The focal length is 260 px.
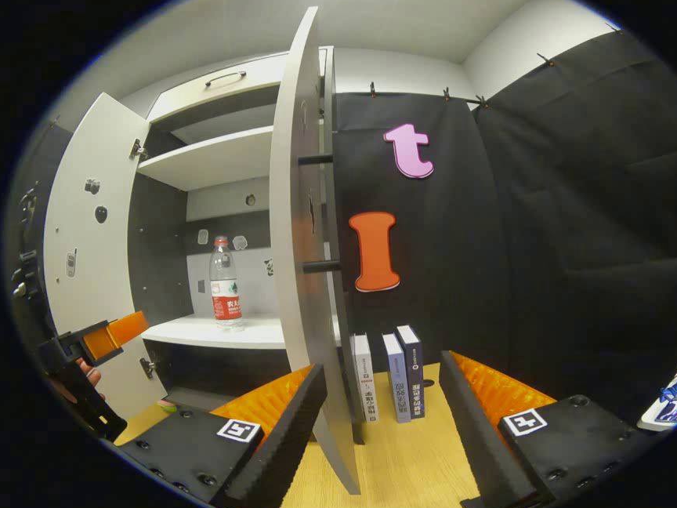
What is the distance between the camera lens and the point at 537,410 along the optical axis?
0.05 m

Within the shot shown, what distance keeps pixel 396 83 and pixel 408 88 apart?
0.09 m

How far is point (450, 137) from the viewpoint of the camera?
89.3cm

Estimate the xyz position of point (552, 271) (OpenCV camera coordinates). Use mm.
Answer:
(798, 76, 688)

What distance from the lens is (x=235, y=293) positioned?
557 mm

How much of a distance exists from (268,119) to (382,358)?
1058 millimetres

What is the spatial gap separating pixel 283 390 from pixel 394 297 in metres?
0.82

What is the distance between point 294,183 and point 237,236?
71.6 centimetres

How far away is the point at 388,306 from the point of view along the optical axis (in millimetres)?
888

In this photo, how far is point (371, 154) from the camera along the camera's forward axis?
0.89 m

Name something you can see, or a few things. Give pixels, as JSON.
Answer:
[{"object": "pale wall strip", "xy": [523, 38]}]

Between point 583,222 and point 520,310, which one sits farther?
point 520,310

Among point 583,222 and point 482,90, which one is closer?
point 583,222

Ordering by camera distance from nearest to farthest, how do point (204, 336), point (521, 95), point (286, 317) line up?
point (286, 317) → point (204, 336) → point (521, 95)

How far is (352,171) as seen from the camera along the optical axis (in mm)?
888

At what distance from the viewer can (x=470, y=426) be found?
2.58 inches

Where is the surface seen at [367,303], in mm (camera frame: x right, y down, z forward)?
(101, 205, 887)

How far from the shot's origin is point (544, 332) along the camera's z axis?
0.71m
